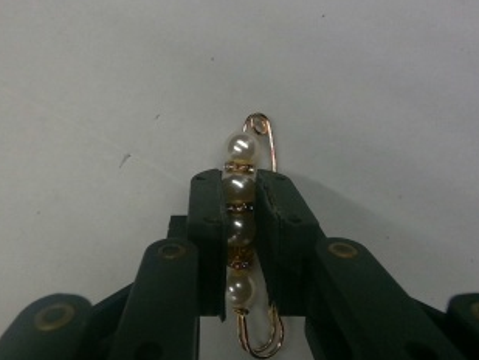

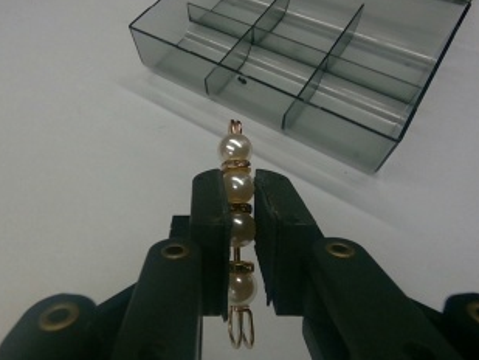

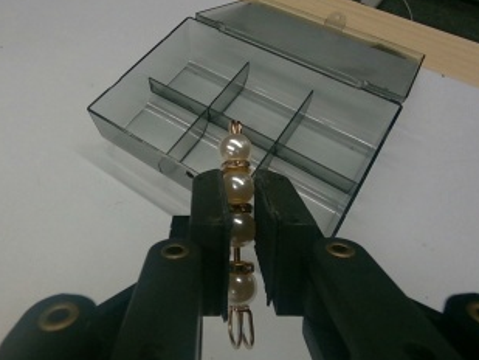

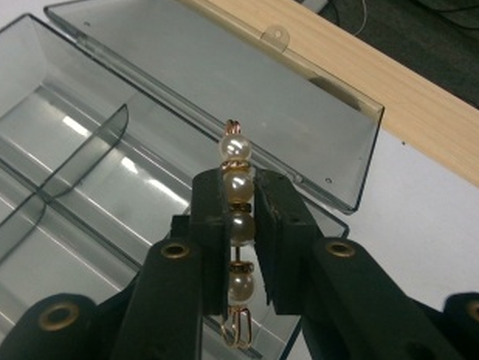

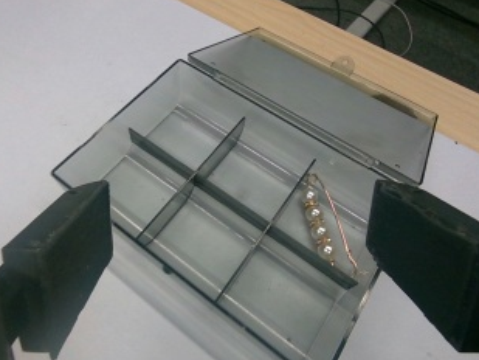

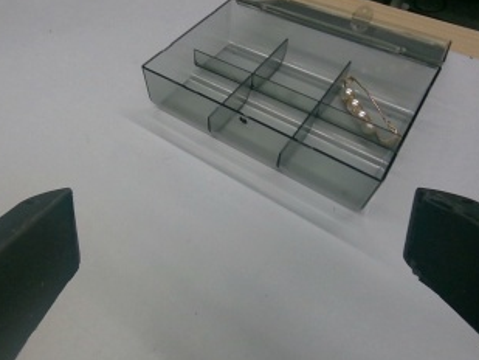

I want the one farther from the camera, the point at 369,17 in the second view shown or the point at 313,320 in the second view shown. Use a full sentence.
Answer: Depth comparison of the point at 369,17 in the second view shown and the point at 313,320 in the second view shown: the farther is the point at 369,17 in the second view shown.
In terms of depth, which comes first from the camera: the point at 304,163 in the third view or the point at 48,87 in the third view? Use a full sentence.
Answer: Measured from the camera, the closer of the point at 304,163 in the third view and the point at 48,87 in the third view is the point at 304,163 in the third view.
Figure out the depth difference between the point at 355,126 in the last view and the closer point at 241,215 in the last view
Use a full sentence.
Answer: Along the optical axis, the point at 355,126 in the last view lies beyond the point at 241,215 in the last view by 4.5 cm.
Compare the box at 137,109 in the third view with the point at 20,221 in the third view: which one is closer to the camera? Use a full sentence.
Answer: In the comparison between the box at 137,109 in the third view and the point at 20,221 in the third view, the closer to the camera is the point at 20,221 in the third view.
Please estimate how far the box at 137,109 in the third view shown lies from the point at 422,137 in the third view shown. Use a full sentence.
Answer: The actual distance between the box at 137,109 in the third view shown and the point at 422,137 in the third view shown is close to 23.2 cm.
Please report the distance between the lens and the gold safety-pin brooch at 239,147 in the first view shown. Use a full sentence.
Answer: Seen from the camera, the gold safety-pin brooch at 239,147 in the first view shown lies at a depth of 9.6 cm.
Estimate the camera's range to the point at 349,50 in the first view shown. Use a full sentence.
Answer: Relative to the camera, the point at 349,50 in the first view shown sits at a depth of 11.6 cm.
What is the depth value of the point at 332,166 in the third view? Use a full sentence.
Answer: The point at 332,166 in the third view appears at a camera distance of 25.9 cm.
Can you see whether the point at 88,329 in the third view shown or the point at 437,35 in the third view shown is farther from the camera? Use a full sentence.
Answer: Ranking the point at 88,329 in the third view shown and the point at 437,35 in the third view shown by depth, the farther comes out as the point at 437,35 in the third view shown.
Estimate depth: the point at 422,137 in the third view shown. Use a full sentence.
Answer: The camera sees the point at 422,137 in the third view shown at a depth of 28.2 cm.
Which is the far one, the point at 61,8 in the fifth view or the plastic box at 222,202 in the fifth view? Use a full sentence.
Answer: Between the point at 61,8 in the fifth view and the plastic box at 222,202 in the fifth view, the object deeper in the scene is the point at 61,8 in the fifth view.
